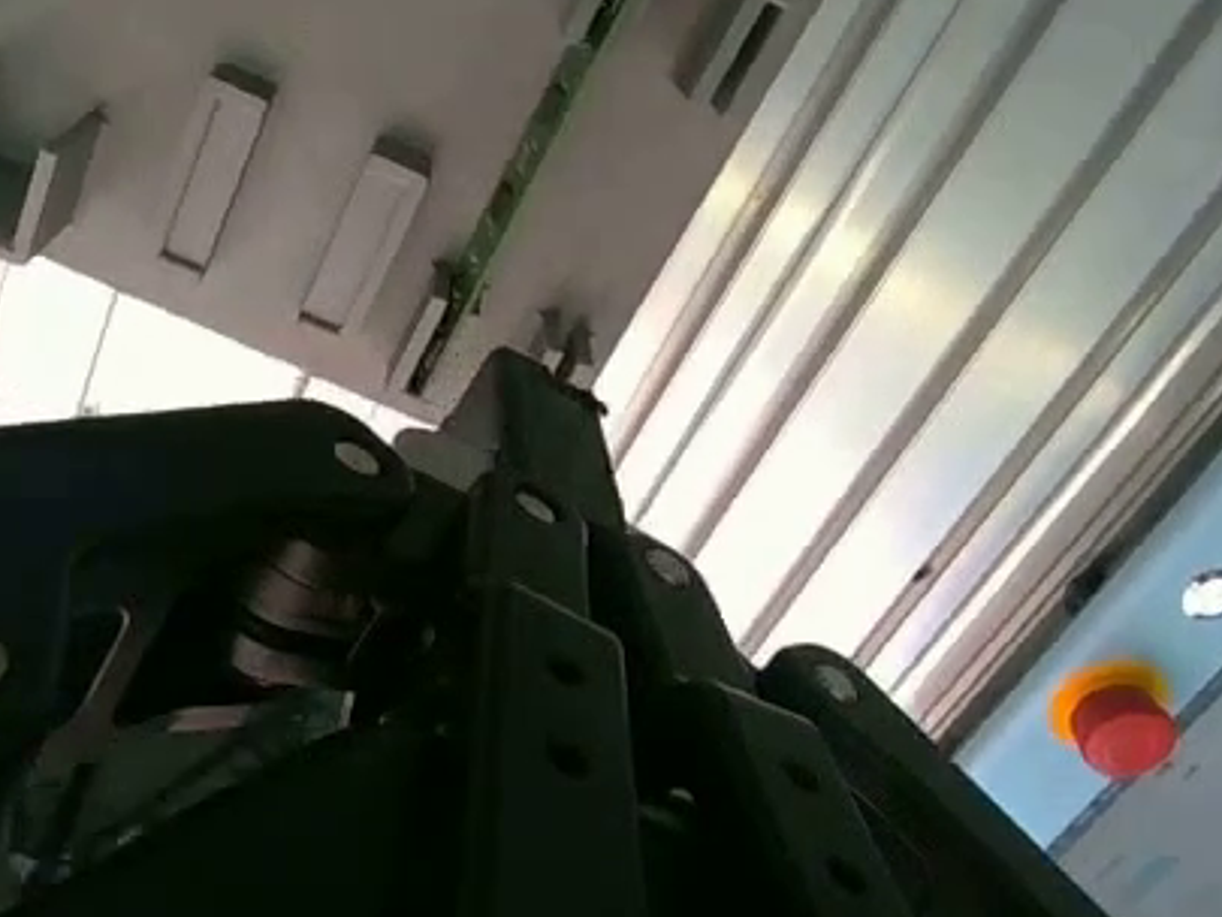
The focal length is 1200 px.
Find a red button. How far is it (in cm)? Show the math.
Pixel: (1123, 731)
Edges: (1086, 696), (1157, 766)
Size in the image = √((1157 − 1086)² + (766 − 696)²) = 100 px
True size ≈ 3.0 cm
Depth = focal length × true size / size in the image = 1200 × 3.0 / 100 = 36.0 cm
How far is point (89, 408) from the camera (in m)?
0.387
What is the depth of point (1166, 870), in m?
0.435
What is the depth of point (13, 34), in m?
0.318
